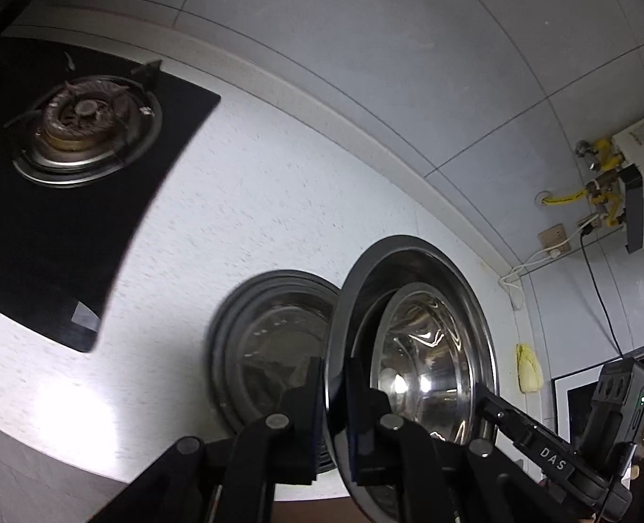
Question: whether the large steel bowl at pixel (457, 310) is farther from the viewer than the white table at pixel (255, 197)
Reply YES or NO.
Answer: NO.

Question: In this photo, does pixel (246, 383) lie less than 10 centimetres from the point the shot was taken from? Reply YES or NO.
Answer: NO.

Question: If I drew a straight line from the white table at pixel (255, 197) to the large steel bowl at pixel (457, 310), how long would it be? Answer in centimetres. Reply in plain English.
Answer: Measured point to point, the white table at pixel (255, 197) and the large steel bowl at pixel (457, 310) are 27.8 centimetres apart.

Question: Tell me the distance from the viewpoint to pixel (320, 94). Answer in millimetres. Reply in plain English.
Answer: The camera is separated from pixel (320, 94) by 488 millimetres.

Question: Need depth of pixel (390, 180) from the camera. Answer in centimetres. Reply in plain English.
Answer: Measured from the camera, pixel (390, 180) is 61.5 centimetres away.

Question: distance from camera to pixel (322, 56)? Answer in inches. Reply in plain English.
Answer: Pixel (322, 56) sits 16.7 inches from the camera.

